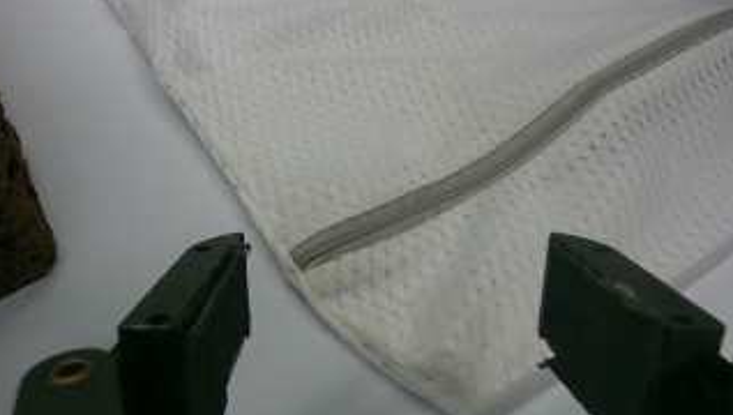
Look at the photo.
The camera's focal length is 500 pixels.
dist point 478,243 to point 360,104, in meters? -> roughly 0.080 meters
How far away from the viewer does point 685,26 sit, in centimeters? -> roughly 24.0 centimeters
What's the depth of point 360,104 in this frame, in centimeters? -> roughly 21.1 centimeters
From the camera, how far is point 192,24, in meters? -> roughly 0.245 meters
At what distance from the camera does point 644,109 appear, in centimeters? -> roughly 20.7 centimeters
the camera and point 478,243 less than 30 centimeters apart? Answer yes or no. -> yes
